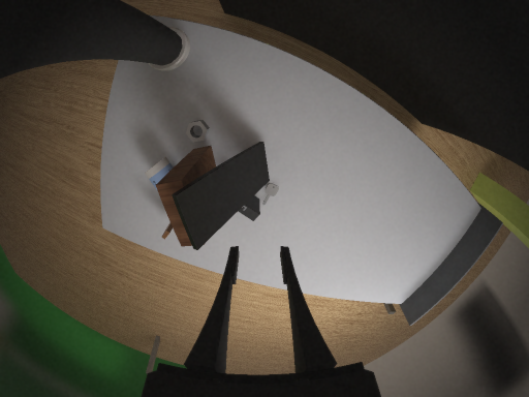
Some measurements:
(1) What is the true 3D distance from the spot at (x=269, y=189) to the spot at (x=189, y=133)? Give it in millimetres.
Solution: 202
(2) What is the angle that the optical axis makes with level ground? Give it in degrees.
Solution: 62
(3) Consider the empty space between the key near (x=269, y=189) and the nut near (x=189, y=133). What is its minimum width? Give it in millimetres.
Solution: 162
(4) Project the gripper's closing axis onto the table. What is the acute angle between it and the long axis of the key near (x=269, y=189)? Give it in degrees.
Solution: 64
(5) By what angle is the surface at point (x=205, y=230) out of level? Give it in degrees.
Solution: 61
